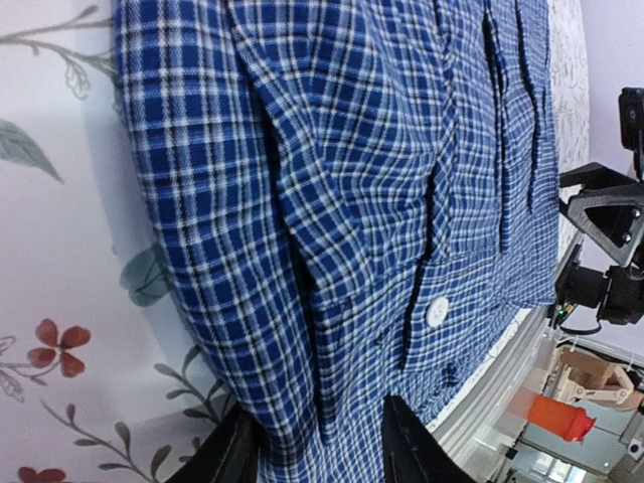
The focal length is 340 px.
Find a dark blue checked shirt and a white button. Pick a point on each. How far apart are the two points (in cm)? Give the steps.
Dark blue checked shirt: pixel (332, 201), depth ≈ 8.5 cm
White button: pixel (437, 311), depth ≈ 12.6 cm
Gap in the image plane ≈ 5.7 cm
Depth gap = 12.6 − 8.5 = 4.1 cm
Distance = √(gap in the image plane² + depth gap²) = √(5.7² + 4.1²) = 7.0 cm
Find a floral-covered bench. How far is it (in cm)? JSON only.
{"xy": [50, 252], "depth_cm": 5.4}
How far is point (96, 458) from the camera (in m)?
0.06
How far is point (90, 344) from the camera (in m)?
0.06
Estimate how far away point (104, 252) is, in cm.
6.1
